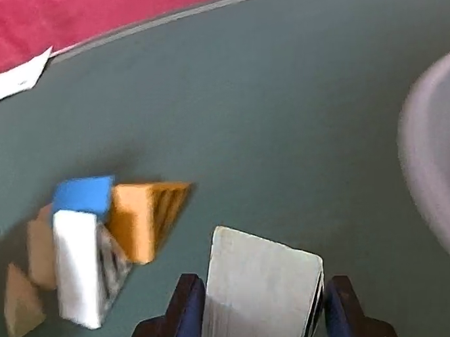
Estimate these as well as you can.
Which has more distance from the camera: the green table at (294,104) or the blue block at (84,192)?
the green table
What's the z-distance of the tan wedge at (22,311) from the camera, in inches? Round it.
approx. 7 in
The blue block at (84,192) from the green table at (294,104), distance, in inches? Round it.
approx. 6 in
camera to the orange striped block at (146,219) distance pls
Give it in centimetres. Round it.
approx. 21 cm
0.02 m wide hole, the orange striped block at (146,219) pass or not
no
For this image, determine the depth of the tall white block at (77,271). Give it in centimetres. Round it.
approx. 19 cm
